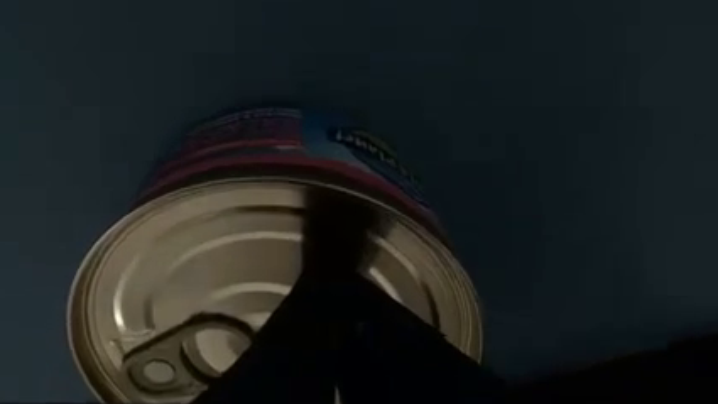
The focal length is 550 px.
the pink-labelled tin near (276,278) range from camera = 4 inches
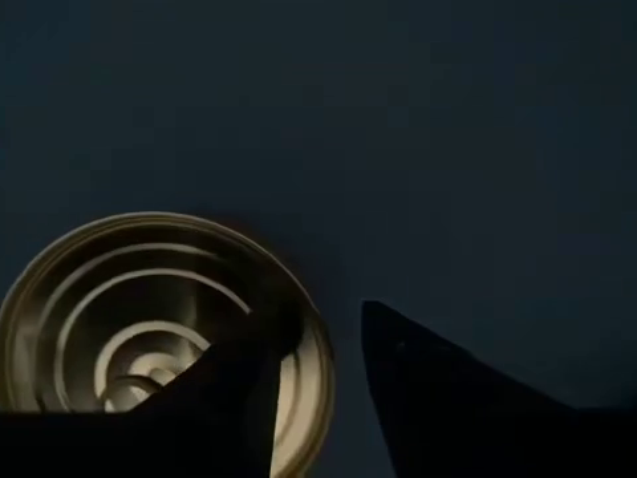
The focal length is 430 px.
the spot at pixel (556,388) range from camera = 6 inches
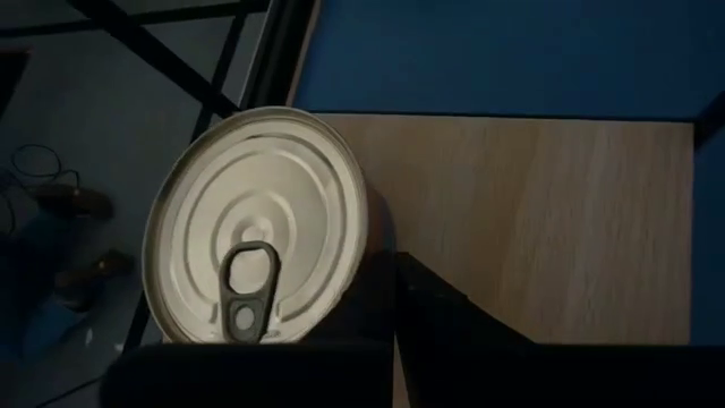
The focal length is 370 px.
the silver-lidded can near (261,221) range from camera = 5 inches
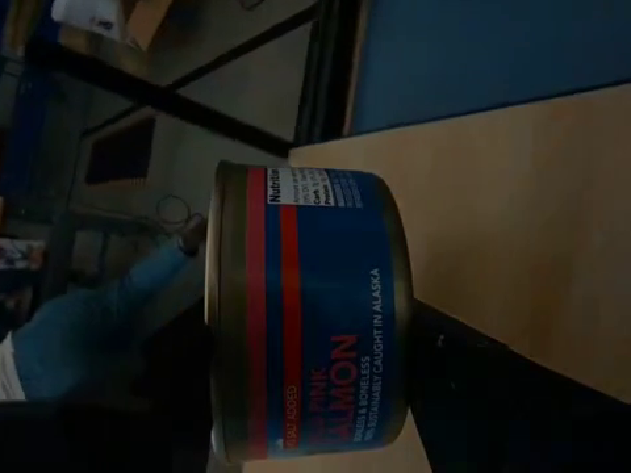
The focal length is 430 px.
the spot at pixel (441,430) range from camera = 3 inches
